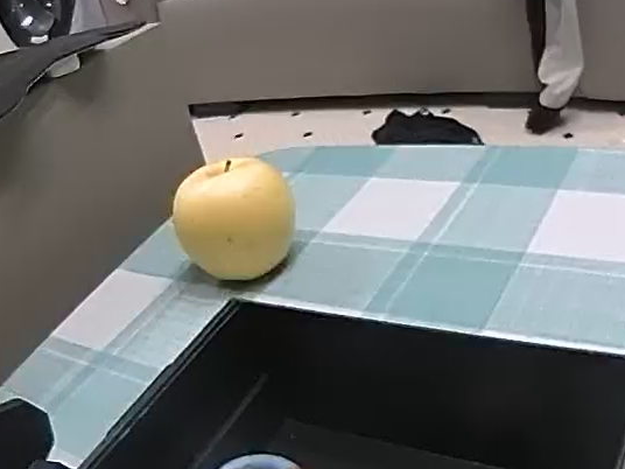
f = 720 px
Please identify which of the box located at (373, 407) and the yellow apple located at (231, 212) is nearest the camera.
the box

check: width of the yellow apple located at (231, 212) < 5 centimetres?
no

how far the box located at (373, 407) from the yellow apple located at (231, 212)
about 16.3 centimetres

